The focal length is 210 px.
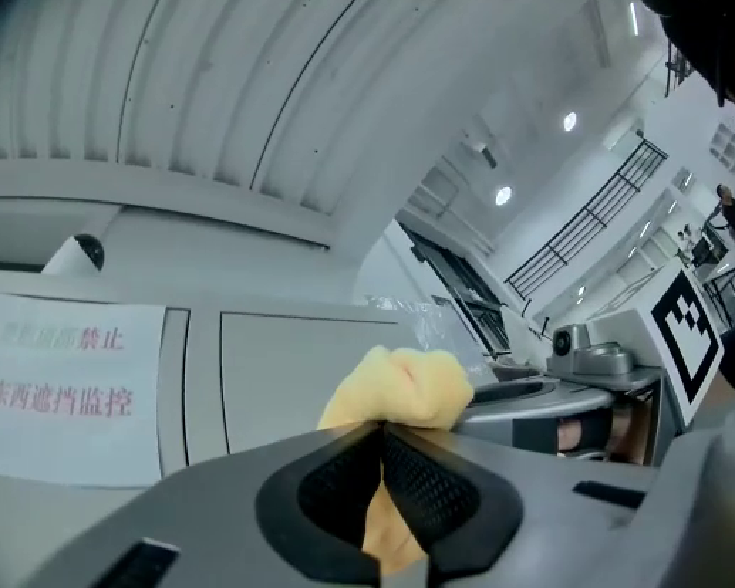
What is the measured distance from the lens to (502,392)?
124 millimetres

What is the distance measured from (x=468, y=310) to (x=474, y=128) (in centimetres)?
375.4

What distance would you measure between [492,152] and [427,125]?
4624 millimetres

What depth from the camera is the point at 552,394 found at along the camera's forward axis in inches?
3.28

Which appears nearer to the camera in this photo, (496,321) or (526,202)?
(496,321)

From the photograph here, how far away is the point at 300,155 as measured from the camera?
104.0cm

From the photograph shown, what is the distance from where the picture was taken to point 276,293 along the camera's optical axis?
2.859ft

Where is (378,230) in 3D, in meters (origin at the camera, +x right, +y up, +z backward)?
(0.065, 0.377, -1.261)

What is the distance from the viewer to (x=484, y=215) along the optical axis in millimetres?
5080

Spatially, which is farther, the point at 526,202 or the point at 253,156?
the point at 526,202

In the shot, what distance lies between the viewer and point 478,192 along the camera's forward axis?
179.12 inches

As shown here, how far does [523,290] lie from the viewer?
5071 millimetres

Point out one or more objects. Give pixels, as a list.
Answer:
- cloth (403, 388)

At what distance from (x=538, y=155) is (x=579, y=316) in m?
5.023

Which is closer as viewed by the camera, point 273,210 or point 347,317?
point 347,317

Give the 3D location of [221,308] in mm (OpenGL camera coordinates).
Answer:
(-151, -13, -199)

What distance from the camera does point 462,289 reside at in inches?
136.28

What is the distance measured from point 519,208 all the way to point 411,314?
22.230ft
